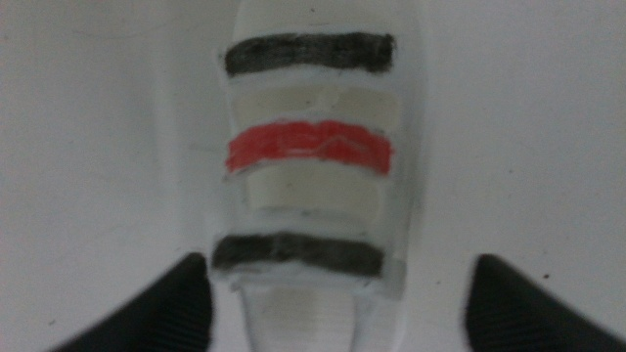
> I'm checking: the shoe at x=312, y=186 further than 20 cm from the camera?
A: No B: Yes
A
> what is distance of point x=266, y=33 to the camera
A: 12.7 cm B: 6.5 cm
A
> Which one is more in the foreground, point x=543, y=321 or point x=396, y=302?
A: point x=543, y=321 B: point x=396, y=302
A
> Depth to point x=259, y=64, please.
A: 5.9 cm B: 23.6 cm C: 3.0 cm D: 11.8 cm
D
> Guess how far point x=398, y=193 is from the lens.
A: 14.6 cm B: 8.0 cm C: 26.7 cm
A
